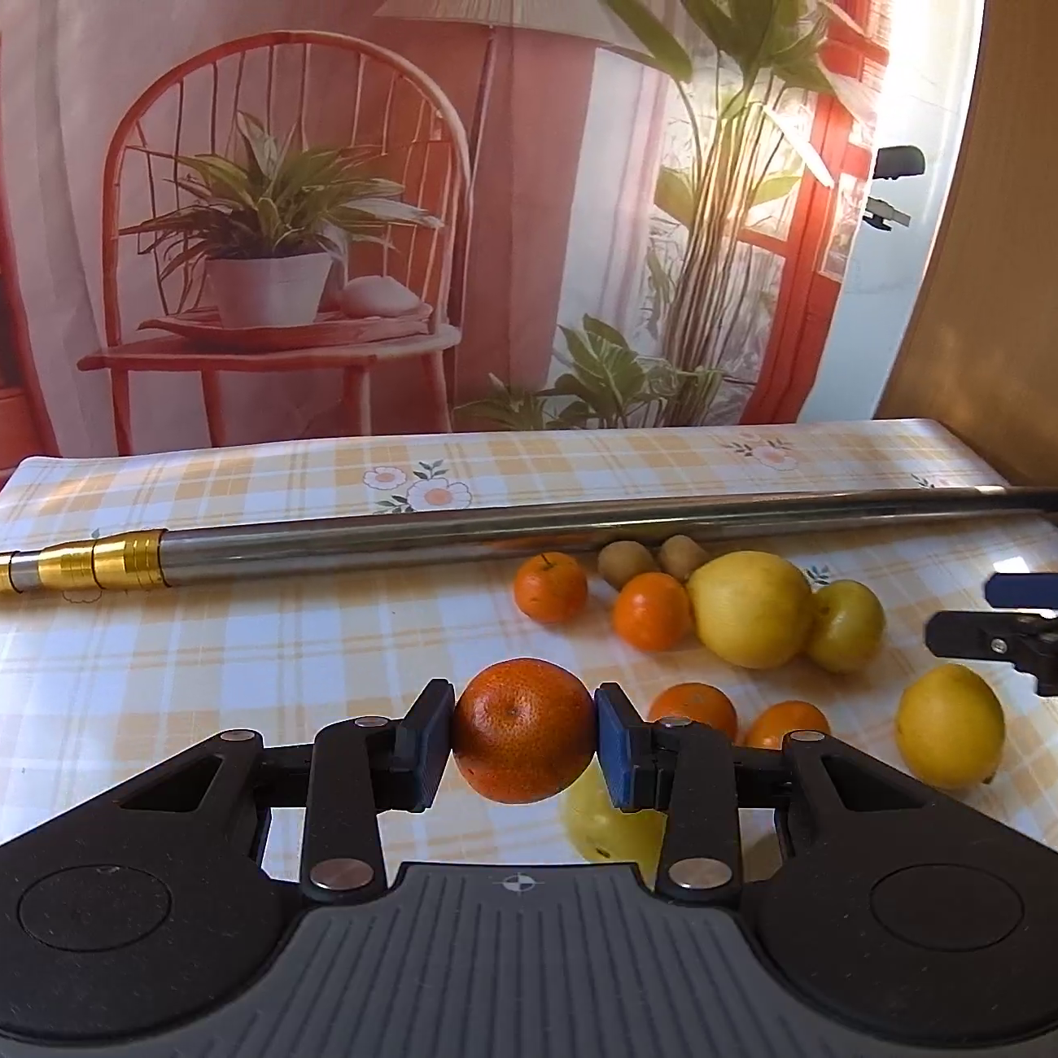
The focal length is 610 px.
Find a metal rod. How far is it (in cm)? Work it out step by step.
Pixel: (370, 541)
Endpoints: (488, 507), (492, 559)
Span in pixels = √((492 − 488)² + (559 − 507)²) = 52 px
True span ≈ 2.6 cm
Distance from the camera = focal length × true span / span in pixels = 610 × 2.6 / 52 = 30.5 cm
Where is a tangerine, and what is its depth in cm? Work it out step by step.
Pixel: (651, 611)
Endpoints: (625, 640), (681, 584)
Span in pixels = √((681 − 625)² + (640 − 584)²) = 79 px
True span ≈ 3.6 cm
Distance from the camera = focal length × true span / span in pixels = 610 × 3.6 / 79 = 27.8 cm
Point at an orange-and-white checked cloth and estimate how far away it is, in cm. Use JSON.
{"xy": [32, 703], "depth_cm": 20.9}
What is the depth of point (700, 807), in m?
0.074
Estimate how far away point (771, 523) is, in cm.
34.5
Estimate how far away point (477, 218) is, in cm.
57.6
